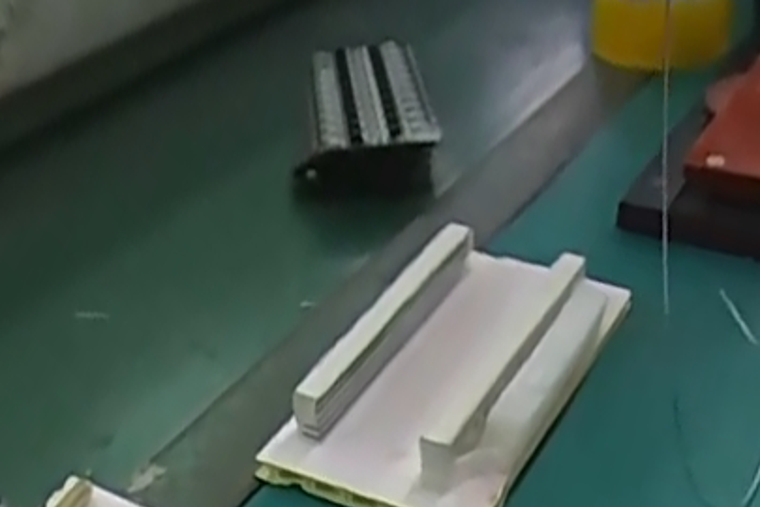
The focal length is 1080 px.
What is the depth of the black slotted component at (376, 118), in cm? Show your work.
Opposite edges: (386, 39), (386, 197)
Actual size ≈ 10.0 cm
Size in the image = 197 - 39 = 158 px
Distance from the camera = focal length × actual size / size in the image = 1080 × 10.0 / 158 = 68.4 cm
